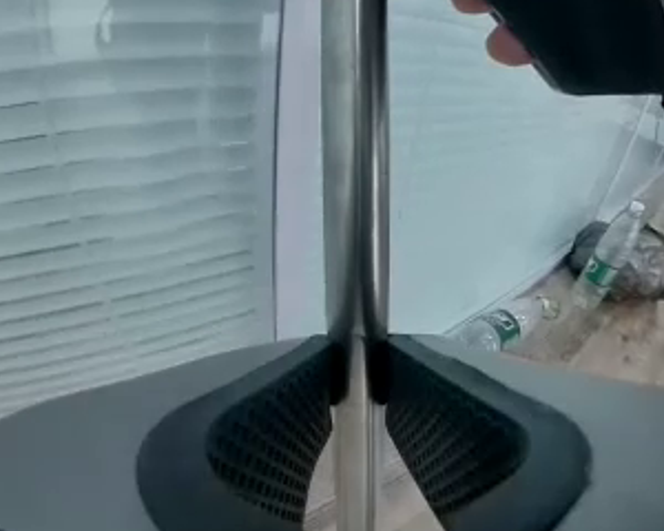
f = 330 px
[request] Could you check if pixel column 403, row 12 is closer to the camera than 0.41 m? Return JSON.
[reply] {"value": true}
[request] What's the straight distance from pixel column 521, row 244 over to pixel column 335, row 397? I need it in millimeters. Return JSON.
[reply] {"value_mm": 718}
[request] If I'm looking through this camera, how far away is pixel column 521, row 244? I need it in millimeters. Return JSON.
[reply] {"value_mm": 690}
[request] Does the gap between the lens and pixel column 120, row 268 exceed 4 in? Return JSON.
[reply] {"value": true}
